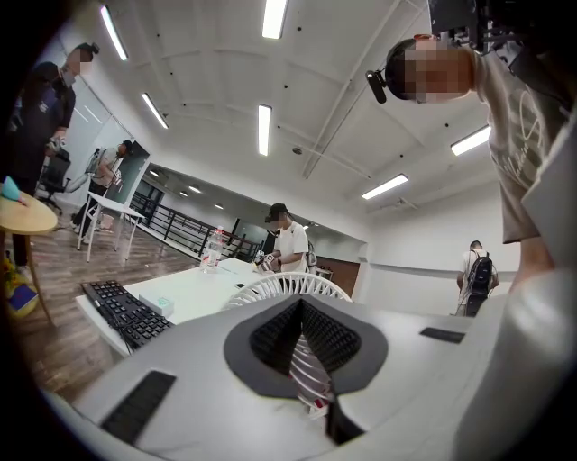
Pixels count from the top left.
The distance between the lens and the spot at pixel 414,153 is 1.91 m.
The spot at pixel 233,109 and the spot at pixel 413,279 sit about 5.58 m from each other.
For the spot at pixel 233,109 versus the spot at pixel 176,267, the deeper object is the spot at pixel 233,109.
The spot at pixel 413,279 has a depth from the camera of 2.33 m.
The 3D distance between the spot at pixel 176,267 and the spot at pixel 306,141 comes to 3.70 m.
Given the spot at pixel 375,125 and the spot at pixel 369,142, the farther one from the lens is the spot at pixel 369,142.
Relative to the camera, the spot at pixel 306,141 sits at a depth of 2.84 m.
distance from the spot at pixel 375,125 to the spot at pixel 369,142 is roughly 0.41 m
